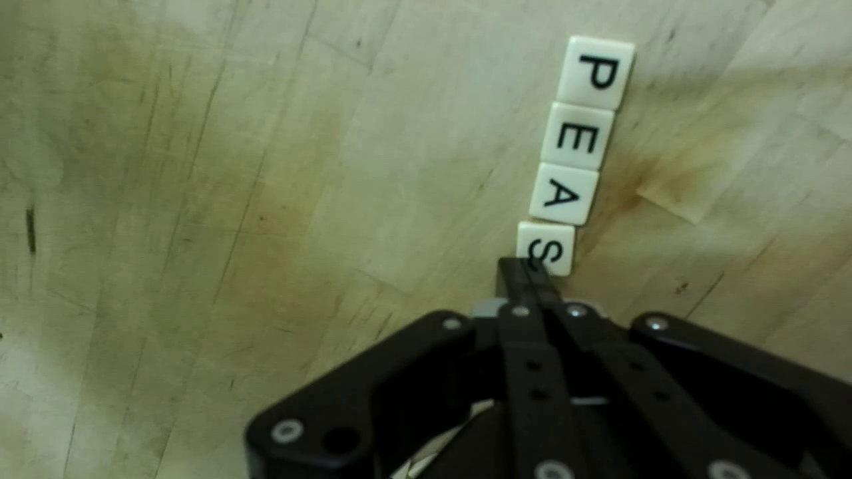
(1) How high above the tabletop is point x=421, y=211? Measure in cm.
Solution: 0.0 centimeters.
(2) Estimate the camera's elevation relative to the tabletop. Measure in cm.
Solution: 16.0 centimeters.
